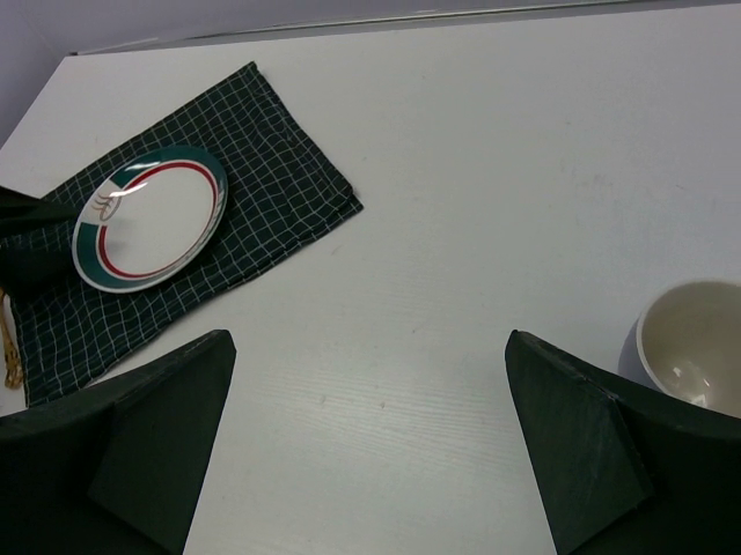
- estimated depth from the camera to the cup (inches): 12.0
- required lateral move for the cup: right
